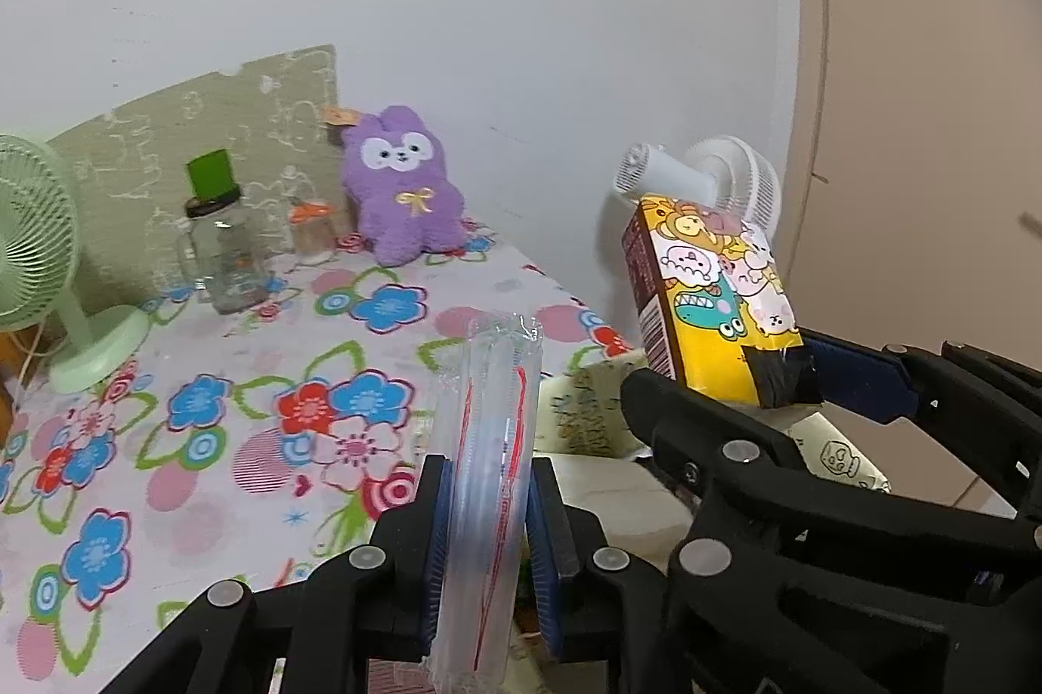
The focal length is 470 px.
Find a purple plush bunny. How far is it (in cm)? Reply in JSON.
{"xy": [403, 185], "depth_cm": 52.8}
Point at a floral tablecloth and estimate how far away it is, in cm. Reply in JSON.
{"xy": [214, 411], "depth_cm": 36.6}
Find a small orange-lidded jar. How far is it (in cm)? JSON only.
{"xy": [312, 226], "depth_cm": 53.9}
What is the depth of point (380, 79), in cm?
55.0
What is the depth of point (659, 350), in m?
0.115
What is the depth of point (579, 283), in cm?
91.2
